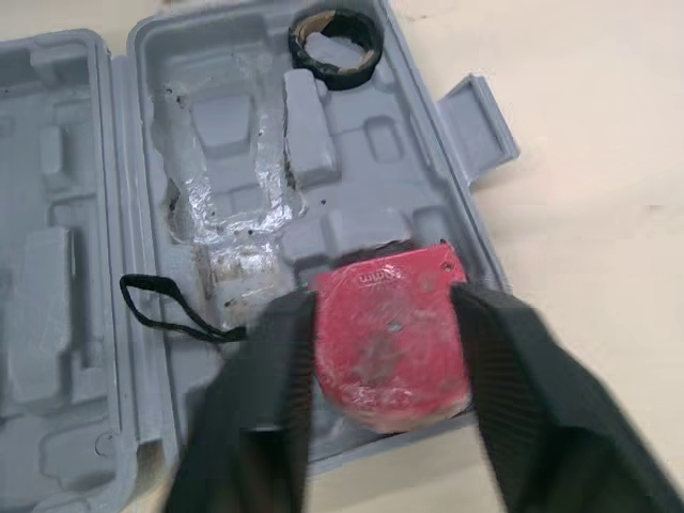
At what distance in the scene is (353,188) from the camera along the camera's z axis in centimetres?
17.3

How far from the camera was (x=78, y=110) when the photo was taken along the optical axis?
19.1 cm

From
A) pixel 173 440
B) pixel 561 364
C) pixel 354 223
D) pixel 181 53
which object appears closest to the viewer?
pixel 561 364

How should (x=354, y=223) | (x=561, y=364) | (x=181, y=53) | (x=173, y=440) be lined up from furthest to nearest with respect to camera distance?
1. (x=181, y=53)
2. (x=354, y=223)
3. (x=173, y=440)
4. (x=561, y=364)

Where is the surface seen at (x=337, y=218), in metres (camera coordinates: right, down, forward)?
(-0.002, -0.016, 0.161)

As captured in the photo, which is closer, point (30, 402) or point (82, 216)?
point (30, 402)

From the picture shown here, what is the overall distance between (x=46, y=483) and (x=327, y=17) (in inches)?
8.63

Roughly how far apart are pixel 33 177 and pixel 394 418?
17.7 centimetres

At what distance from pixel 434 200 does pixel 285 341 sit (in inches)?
4.44

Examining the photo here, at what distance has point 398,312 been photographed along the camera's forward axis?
12.9 centimetres

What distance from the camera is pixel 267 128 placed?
0.609 feet

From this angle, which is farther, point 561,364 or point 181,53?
point 181,53

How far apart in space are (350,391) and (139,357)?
7.4 centimetres

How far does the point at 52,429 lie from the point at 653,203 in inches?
9.72

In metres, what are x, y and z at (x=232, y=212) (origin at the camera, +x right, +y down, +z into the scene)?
(-0.045, -0.019, 0.170)

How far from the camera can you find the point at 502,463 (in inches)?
2.82

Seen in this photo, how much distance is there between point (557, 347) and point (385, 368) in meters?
0.062

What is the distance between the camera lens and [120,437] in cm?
13.2

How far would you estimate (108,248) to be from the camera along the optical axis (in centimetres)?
15.3

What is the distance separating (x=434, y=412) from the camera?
120mm

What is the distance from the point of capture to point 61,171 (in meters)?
0.176

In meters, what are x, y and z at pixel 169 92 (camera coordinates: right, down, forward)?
(-0.078, -0.075, 0.186)
